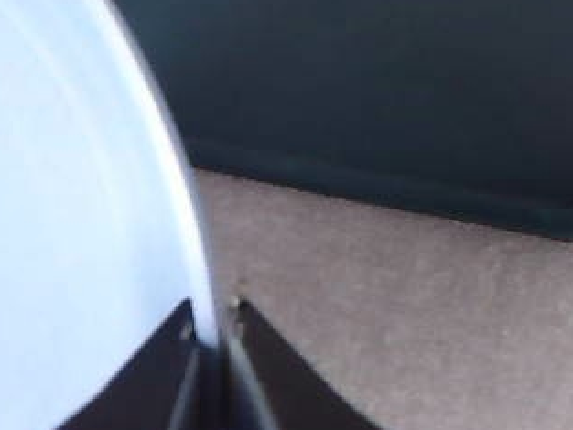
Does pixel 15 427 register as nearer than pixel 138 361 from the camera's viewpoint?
No

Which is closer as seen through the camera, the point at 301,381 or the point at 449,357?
the point at 301,381

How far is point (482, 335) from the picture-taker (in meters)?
0.345

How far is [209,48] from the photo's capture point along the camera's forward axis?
40.2 cm

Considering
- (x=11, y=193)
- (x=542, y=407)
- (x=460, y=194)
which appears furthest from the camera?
(x=460, y=194)

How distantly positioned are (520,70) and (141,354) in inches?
11.76

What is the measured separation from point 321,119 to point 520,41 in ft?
0.307

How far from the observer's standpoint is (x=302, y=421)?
0.306 ft

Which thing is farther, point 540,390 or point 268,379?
point 540,390

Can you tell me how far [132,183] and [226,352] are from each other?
4.4cm

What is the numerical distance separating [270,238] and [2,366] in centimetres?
20.8

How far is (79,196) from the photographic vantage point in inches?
6.10

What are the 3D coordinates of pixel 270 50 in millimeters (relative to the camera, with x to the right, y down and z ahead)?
(-8, -80, 395)

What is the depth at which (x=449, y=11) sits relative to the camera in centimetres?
38.3

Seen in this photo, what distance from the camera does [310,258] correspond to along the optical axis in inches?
14.43

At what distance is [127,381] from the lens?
100 mm

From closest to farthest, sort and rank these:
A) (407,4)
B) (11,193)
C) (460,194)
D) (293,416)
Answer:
(293,416) < (11,193) < (460,194) < (407,4)

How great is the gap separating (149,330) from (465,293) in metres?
0.221

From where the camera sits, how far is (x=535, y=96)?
364 mm

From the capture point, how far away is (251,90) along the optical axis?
39.1cm

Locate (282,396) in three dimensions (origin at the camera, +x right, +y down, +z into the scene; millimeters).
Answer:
(-1, 21, 99)

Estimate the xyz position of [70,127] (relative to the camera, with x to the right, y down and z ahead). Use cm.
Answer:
(-4.0, -1.6, 15.1)

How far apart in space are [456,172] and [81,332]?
23.3cm
